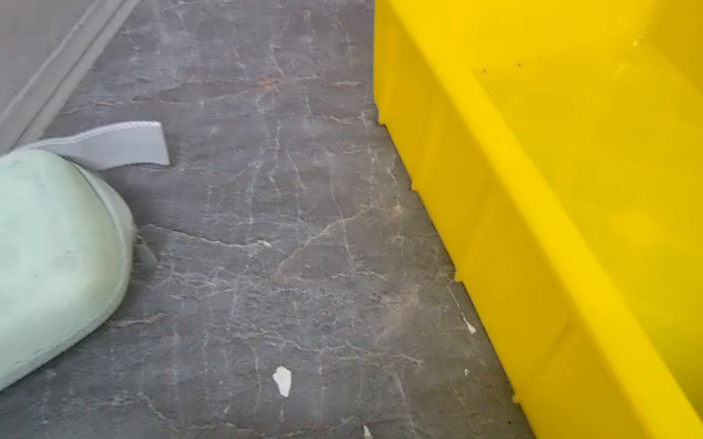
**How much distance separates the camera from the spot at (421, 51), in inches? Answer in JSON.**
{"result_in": 6.5}

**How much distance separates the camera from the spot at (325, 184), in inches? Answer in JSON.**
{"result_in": 9.1}

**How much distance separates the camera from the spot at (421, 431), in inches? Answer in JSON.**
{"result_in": 6.5}

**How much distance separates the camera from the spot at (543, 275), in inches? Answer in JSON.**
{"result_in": 4.9}

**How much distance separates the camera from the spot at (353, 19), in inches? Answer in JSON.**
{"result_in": 12.2}

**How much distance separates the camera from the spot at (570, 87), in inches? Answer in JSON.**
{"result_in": 10.3}

